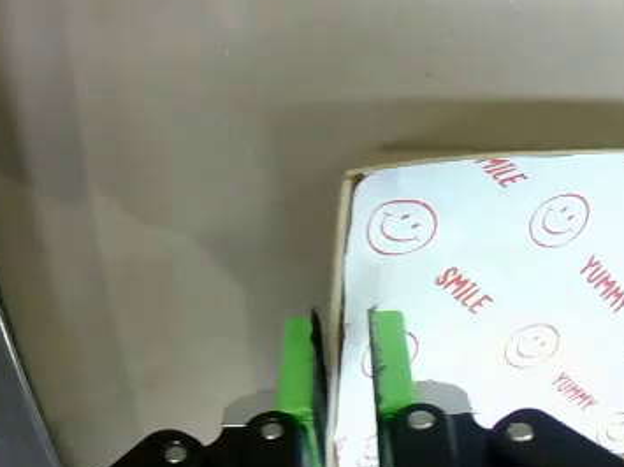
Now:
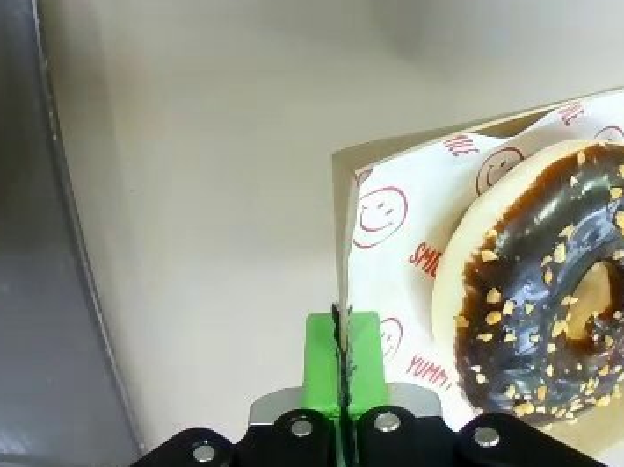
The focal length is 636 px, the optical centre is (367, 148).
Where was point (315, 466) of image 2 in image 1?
on the gripper
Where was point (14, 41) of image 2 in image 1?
out of view
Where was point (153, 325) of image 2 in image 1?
[102, 248]
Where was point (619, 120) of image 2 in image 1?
moved
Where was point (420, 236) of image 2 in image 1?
moved
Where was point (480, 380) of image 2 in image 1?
out of view
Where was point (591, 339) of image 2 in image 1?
out of view
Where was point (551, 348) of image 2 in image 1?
out of view
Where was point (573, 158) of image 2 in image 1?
moved
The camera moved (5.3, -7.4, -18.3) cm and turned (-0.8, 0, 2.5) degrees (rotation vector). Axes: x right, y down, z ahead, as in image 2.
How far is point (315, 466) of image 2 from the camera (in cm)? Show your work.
Match in image 1: it moves with the camera, so can't triangulate
Depth by eye ~ 8.8 cm
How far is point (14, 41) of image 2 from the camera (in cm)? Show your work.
Match in image 1: out of view, so can't triangulate
Depth by eye ~ 27.0 cm
